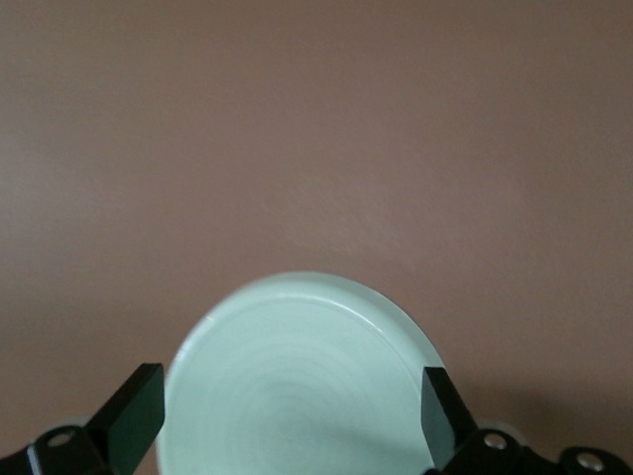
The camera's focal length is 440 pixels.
* **the pale green plate at (296, 379) vertical misalignment, end effector frame:** down 3.8 cm
* **the pale green plate at (296, 379) approach-axis distance ahead of gripper:** 7.2 cm
